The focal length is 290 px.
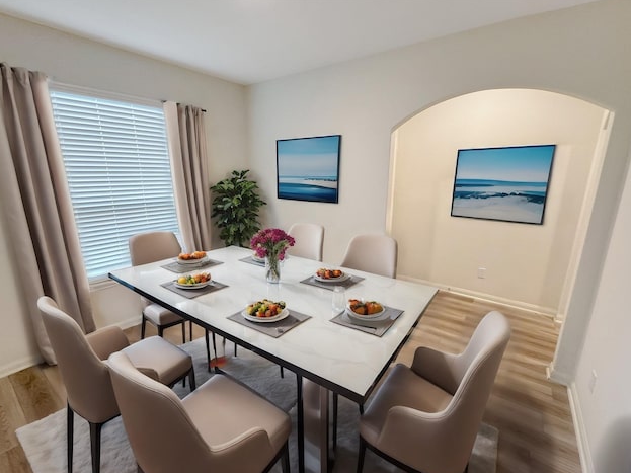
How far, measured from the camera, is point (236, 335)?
1270mm

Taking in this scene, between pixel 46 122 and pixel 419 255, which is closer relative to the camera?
pixel 46 122

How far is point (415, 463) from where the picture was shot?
1.08 meters

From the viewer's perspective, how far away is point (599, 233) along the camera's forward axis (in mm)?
1931

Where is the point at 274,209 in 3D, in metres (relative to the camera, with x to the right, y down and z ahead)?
(-0.53, -0.36, 3.81)

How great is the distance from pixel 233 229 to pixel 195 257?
1.26m

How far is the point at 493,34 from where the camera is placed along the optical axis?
2.17 metres

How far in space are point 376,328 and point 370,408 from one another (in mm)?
350

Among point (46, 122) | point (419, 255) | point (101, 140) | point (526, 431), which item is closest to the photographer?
point (526, 431)

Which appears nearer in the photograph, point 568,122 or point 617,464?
point 617,464

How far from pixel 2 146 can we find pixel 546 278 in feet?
16.5

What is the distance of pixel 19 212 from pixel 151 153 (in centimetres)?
121

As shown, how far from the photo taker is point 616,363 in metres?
1.43

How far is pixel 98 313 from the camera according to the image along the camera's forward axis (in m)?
2.77

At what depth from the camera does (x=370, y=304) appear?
140 cm

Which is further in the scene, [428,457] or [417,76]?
[417,76]

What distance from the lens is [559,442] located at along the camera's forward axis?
5.49 ft

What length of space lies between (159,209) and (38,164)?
3.52 ft

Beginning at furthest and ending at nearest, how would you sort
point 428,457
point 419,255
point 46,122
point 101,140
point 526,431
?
point 419,255 → point 101,140 → point 46,122 → point 526,431 → point 428,457

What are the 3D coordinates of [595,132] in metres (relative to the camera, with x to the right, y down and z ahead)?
(2.71, -1.01, 2.79)

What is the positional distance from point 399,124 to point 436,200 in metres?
1.45

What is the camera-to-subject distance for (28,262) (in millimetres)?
2220

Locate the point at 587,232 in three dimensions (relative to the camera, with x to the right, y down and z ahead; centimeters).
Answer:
(186, -3, 197)
